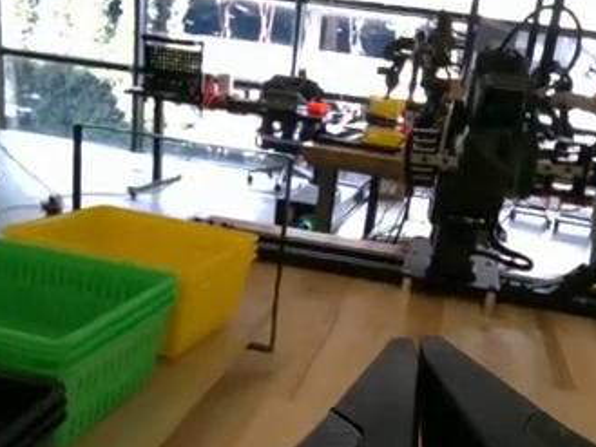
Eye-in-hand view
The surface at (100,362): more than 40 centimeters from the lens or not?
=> No
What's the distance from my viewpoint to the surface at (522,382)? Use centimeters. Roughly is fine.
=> 52 centimeters
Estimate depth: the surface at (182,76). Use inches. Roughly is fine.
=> 141 inches
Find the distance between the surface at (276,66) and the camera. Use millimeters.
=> 3759 millimeters
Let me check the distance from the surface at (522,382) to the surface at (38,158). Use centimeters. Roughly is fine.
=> 381 centimeters
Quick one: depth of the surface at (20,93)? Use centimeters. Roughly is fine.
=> 408 centimeters
